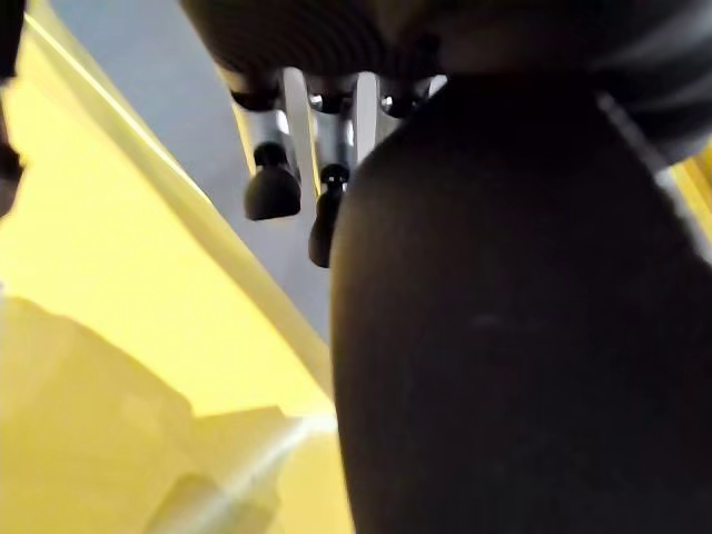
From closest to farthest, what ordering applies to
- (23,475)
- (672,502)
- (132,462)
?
(672,502)
(23,475)
(132,462)

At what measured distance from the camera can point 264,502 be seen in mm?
158

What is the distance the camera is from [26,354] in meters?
0.118

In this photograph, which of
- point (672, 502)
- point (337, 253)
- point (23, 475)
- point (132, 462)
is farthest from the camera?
point (132, 462)

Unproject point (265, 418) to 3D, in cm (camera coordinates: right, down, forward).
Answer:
(-5.6, 7.6, 20.0)

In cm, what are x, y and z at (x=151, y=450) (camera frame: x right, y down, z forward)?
(-8.2, 6.4, 13.5)

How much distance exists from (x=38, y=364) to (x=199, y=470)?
2.79 inches

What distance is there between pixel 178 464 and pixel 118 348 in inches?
2.19

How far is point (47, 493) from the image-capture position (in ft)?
0.341

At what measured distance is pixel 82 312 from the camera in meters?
0.146

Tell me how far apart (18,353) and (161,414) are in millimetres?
55

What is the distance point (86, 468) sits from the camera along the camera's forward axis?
0.376 ft

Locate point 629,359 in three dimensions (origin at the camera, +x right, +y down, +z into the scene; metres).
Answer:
(0.032, 0.009, 0.042)

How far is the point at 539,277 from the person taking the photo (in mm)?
46

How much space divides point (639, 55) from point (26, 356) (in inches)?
6.88

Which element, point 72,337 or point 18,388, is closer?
point 18,388

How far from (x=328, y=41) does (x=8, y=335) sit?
14.1 centimetres

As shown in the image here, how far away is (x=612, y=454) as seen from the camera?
1.58 inches

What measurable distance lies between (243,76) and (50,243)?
0.140 m

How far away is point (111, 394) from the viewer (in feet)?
0.445

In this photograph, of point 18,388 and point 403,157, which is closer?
point 403,157

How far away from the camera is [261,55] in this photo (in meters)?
0.063
